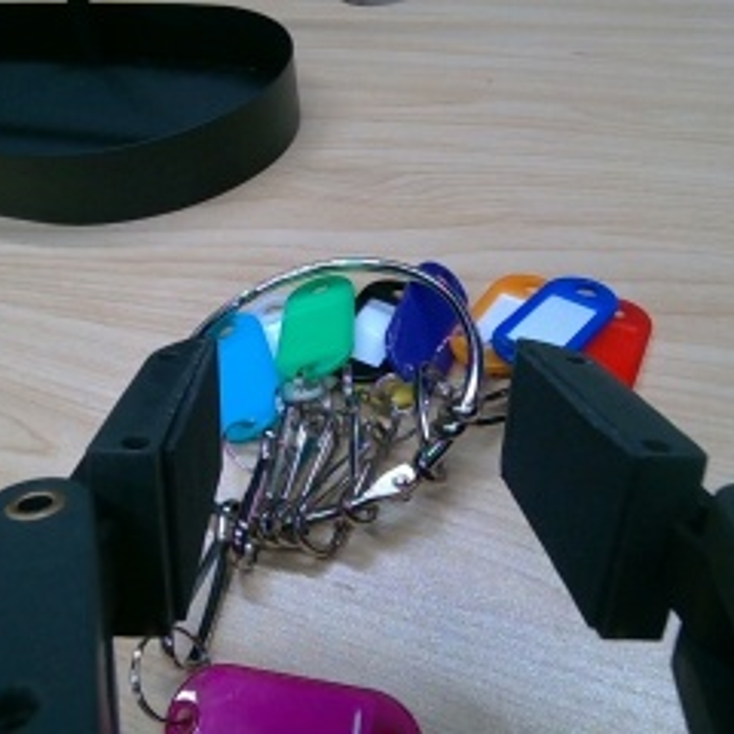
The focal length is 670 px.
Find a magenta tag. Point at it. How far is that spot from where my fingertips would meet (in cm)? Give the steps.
Where the fingertips would meet: at (363, 405), depth ≈ 11.2 cm
Magenta tag: at (282, 704), depth ≈ 12.1 cm
Forward = object depth - fingertip depth = 12.1 - 11.2 = 0.9 cm
Right of the fingertips ≈ -1.4 cm
Down from the fingertips ≈ 5.5 cm
Total distance = √(forward² + right² + down²) = √(0.9² + (-1.4)² + 5.5²) = 5.7 cm
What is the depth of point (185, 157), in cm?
24.8
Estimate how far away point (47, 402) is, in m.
0.193
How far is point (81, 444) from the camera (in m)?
0.180
